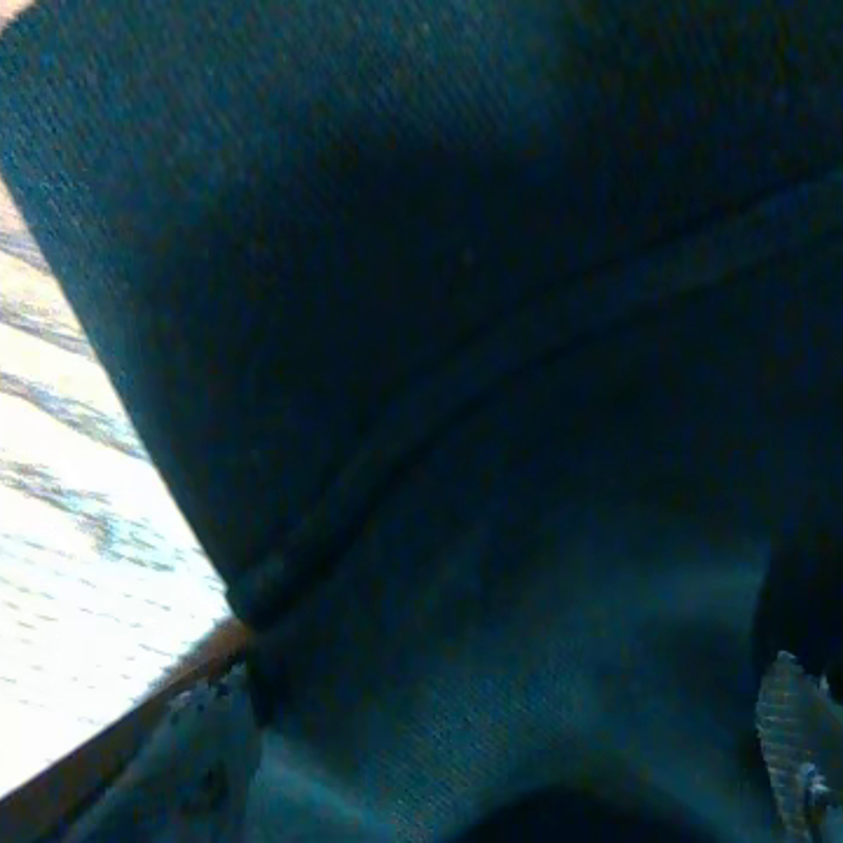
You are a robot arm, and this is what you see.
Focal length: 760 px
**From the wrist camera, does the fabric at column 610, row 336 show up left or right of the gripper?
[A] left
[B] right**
B

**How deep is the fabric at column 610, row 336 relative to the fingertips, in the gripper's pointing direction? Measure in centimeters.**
2.0 centimeters

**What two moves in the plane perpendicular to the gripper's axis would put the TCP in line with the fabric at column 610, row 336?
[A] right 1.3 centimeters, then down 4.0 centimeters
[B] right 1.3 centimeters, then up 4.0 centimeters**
B

